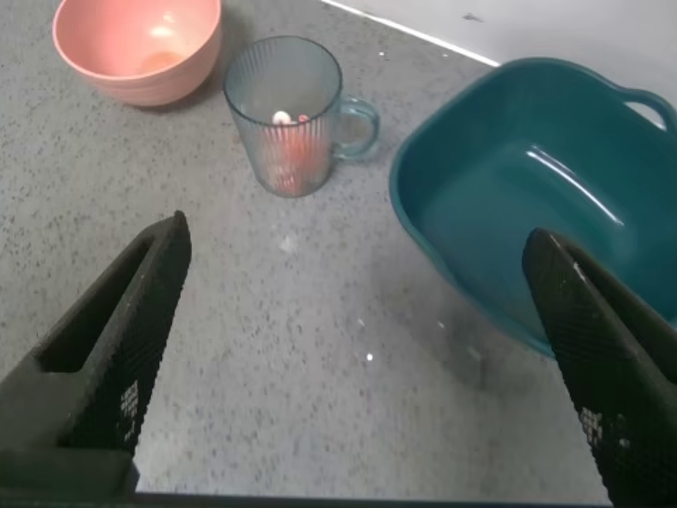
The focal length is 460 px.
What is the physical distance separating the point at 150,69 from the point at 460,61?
1.036ft

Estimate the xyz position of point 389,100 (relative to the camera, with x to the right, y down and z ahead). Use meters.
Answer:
(0.050, -0.151, 0.455)

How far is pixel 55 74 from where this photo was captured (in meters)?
0.459

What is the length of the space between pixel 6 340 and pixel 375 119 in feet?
1.099

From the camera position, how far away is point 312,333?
1.176 ft

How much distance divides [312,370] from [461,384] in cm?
11.3

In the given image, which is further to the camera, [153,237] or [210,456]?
[210,456]

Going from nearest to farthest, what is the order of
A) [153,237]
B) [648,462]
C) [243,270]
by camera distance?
[648,462], [153,237], [243,270]

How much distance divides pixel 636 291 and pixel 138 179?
1.388 ft

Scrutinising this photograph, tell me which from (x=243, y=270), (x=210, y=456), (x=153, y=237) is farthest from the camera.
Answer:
(x=243, y=270)

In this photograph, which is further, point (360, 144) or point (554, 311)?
point (360, 144)

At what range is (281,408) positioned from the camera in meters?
0.335

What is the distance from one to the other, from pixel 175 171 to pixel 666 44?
0.433 m

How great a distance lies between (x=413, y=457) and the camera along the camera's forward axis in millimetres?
325

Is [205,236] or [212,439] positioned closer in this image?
[212,439]

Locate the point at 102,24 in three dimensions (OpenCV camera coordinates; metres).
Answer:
(-0.224, -0.217, 0.423)

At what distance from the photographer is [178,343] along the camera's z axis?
0.351 m

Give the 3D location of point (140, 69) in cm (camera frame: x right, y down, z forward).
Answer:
(-20.0, -18.6, 45.3)

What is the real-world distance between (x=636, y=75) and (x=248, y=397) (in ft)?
1.427

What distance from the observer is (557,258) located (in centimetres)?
10.9

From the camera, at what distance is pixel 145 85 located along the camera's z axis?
0.375m

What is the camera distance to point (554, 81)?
0.373 meters

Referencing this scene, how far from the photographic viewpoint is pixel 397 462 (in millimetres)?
323
